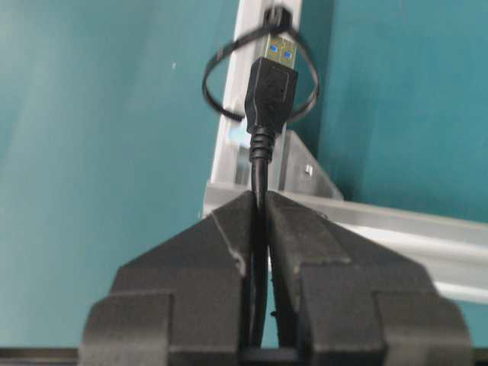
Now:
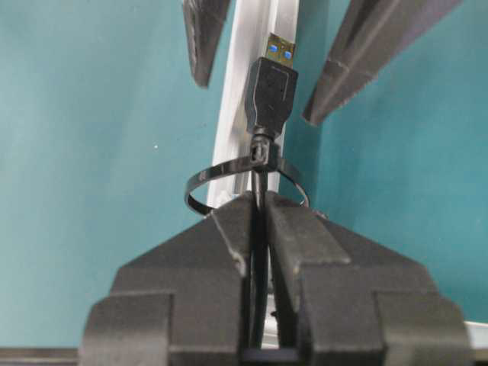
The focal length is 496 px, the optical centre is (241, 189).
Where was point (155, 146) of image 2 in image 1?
[174, 65]
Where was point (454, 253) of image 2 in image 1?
[457, 170]
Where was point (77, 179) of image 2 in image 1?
[100, 96]
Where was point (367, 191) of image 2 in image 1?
[374, 112]
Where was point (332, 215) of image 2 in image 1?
[340, 133]
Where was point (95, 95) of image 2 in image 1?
[117, 20]
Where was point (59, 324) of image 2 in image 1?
[84, 225]
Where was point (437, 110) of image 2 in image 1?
[443, 38]
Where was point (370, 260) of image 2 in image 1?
on the gripper
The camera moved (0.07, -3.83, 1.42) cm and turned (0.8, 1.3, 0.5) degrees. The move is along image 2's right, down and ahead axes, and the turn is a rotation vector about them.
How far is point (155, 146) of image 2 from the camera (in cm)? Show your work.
Same point in image 1: (174, 65)
Lens distortion: small
Without the rotation = (174, 65) rotated by (-0.8, -1.3, -0.5) degrees = (162, 73)
Parallax in y = 73 - 146 = -73 px
Pixels from centre = 73 - 189 = -116 px
Depth = (focal length * move down - pixels from centre * move ahead) / parallax = (496 * (-3.83) - (-116) * 1.42) / (-73) = (-1899.68 - (-164.72)) / (-73) = -1734.96 / (-73) = 23.8 cm
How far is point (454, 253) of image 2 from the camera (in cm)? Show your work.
Same point in image 1: (457, 170)
Lens distortion: small
Without the rotation = (457, 170) rotated by (-0.8, -1.3, -0.5) degrees = (444, 175)
Parallax in y = 175 - 253 = -78 px
Pixels from centre = 175 - 189 = -14 px
Depth = (focal length * move down - pixels from centre * move ahead) / parallax = (496 * (-3.83) - (-14) * 1.42) / (-78) = (-1899.68 - (-19.88)) / (-78) = -1879.8 / (-78) = 24.1 cm
